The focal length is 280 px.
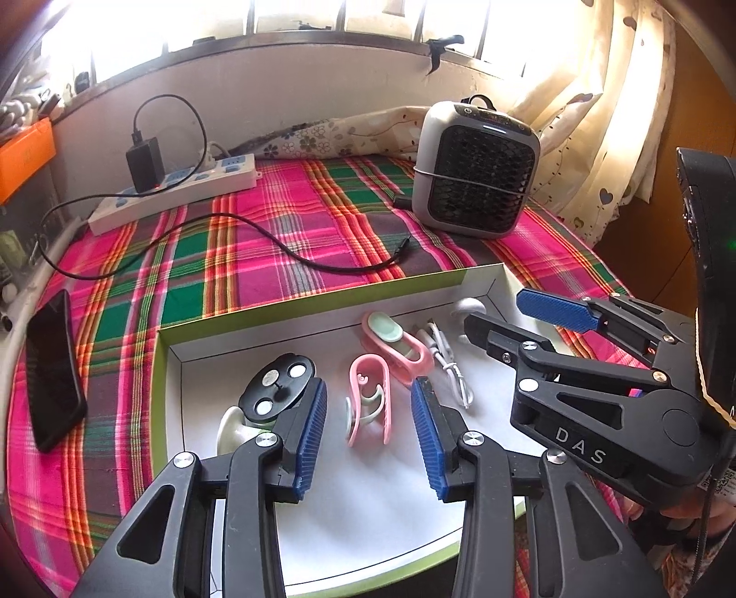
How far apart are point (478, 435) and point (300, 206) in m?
0.284

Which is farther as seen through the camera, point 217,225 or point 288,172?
point 288,172

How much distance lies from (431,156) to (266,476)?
255mm

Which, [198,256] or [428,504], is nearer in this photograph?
[428,504]

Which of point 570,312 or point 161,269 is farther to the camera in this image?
point 161,269

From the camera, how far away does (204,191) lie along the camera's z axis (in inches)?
11.31

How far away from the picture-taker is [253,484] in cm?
5.8

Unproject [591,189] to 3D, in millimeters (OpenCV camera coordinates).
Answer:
(655, -362, 577)

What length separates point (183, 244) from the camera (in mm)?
234

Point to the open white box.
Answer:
(324, 299)

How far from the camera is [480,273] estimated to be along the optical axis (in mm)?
196

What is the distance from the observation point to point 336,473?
0.421 feet

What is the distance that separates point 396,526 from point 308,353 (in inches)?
4.45

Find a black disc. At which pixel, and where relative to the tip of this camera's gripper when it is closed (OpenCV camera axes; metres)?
[278, 384], offset (-0.045, 0.002, 0.008)

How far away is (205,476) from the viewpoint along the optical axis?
0.064m

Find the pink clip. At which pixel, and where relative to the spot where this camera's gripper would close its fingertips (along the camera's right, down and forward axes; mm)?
(368, 405), offset (1, 13, 12)

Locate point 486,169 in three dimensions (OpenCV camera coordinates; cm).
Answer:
(10.9, -13.1, 21.8)

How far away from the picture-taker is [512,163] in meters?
0.209

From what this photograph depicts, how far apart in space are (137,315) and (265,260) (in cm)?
12.2

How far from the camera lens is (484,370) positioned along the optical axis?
0.578 ft

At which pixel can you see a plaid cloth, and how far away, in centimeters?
(258, 258), 22.6 centimeters

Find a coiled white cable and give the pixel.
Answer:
(449, 364)
